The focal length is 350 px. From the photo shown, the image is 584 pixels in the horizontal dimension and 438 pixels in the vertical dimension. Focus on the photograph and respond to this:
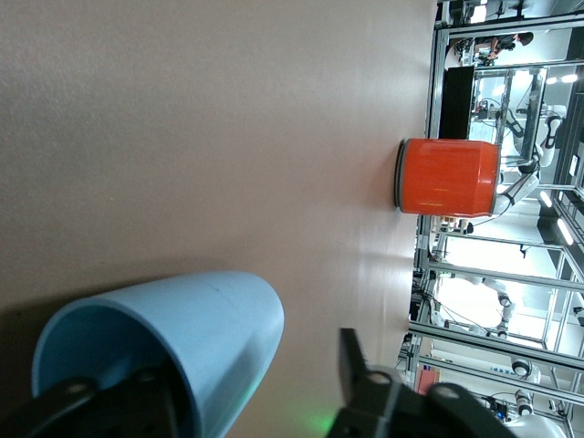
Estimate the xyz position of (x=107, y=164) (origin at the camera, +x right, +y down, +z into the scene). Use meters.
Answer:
(-0.083, -0.026, 0.156)

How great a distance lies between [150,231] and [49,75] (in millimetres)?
80

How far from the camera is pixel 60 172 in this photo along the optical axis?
0.138 metres

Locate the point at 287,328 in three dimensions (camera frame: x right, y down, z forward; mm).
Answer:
(-7, 104, 350)

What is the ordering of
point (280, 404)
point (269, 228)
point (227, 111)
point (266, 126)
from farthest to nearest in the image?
point (280, 404) → point (269, 228) → point (266, 126) → point (227, 111)

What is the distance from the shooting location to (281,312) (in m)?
0.203

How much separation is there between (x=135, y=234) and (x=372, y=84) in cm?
46.2

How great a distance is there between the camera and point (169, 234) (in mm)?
194

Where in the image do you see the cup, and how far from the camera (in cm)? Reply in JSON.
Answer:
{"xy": [183, 328], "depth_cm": 12.3}

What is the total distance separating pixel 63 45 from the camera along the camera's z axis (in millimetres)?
134

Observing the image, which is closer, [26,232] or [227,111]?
[26,232]

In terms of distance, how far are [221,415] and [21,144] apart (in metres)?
0.121

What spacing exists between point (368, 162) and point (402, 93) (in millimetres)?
295

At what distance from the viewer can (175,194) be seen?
0.195 m

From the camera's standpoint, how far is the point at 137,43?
16.3 cm

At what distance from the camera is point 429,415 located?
4.05 inches

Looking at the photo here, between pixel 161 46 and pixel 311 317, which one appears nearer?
pixel 161 46

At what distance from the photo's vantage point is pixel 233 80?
0.753 feet
